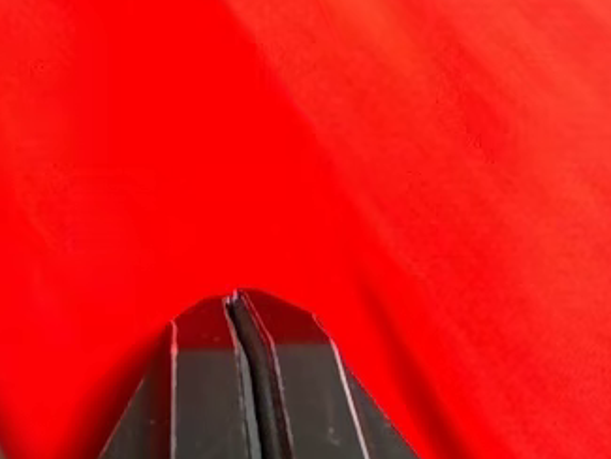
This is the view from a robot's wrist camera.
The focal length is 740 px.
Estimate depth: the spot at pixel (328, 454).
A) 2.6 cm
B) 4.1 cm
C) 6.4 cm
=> C
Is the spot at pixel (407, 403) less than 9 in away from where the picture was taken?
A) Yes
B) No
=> A
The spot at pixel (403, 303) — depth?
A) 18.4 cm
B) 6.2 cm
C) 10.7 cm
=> C
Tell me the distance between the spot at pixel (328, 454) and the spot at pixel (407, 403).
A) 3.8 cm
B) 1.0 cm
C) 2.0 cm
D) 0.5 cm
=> A
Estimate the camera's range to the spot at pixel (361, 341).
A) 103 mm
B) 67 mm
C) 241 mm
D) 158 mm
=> A
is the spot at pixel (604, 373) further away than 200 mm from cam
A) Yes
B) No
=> B
